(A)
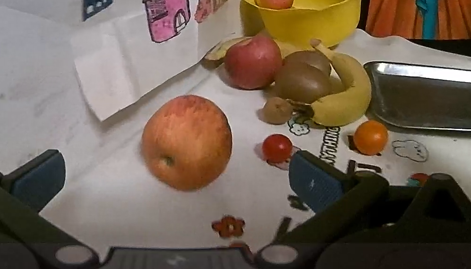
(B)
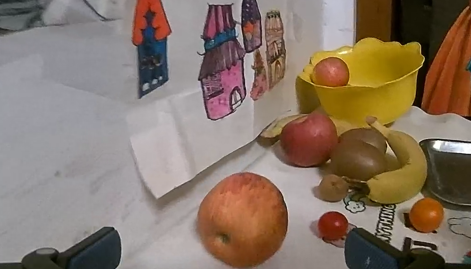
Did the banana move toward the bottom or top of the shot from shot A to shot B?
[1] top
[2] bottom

2

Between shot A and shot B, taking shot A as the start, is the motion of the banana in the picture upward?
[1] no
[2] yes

1

